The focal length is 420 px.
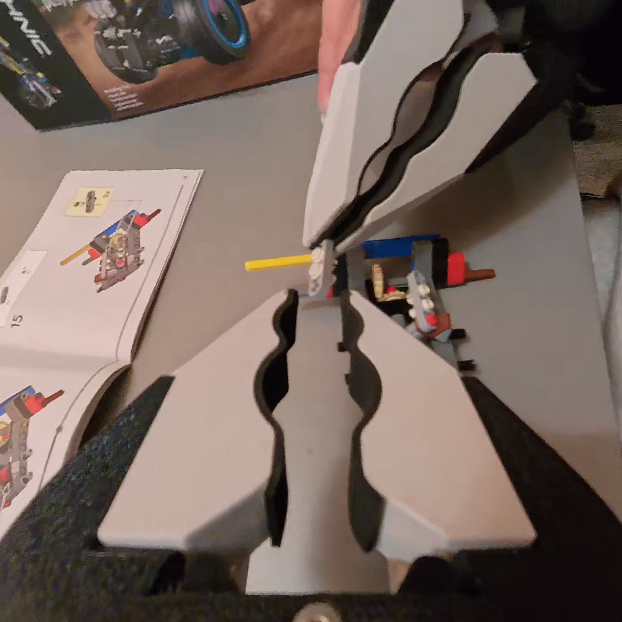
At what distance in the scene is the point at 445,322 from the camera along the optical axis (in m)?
0.18

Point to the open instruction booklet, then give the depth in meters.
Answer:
(34,344), 0.240 meters

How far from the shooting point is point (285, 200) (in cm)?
25.9

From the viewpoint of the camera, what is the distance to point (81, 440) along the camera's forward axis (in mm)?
209

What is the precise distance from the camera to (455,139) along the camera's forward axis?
0.16m

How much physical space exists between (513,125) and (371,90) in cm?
6.2

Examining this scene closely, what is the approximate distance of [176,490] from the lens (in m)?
0.07

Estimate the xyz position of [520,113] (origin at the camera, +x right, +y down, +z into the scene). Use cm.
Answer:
(8.1, -7.5, 16.7)

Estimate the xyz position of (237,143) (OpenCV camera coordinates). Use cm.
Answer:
(-4.8, -11.0, 29.2)

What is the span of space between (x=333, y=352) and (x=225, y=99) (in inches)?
8.51

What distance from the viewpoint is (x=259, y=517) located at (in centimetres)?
6.8

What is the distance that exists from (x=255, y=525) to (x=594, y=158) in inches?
53.99

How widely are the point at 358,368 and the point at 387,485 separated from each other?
1.60 inches

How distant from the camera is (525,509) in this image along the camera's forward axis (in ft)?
0.21

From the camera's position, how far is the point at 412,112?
0.28 m

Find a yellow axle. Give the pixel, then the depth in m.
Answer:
(277,263), 0.199 m
